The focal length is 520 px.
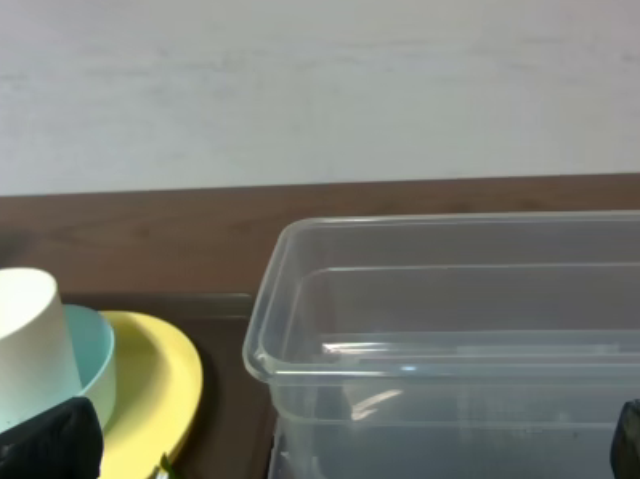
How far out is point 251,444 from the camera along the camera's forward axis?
0.29m

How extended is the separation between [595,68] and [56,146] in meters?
0.60

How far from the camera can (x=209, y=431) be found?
305 millimetres

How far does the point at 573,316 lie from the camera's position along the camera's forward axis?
1.077ft

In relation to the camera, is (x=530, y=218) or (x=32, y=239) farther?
(x=32, y=239)

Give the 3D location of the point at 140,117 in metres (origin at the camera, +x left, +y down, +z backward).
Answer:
(0.201, -0.137, -0.601)

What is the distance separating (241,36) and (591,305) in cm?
42.2

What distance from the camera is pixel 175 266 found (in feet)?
1.58

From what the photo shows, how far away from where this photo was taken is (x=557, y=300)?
322 millimetres

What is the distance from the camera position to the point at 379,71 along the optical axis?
548mm

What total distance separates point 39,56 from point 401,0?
1.274 ft

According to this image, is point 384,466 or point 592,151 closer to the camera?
point 384,466

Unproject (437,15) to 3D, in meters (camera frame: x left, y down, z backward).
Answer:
(-0.117, -0.223, -0.516)

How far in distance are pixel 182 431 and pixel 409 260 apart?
6.48 inches

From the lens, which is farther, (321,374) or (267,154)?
(267,154)

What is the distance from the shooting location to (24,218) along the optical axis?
605 mm

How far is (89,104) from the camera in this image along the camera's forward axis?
60.0 cm

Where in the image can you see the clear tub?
(565,354)
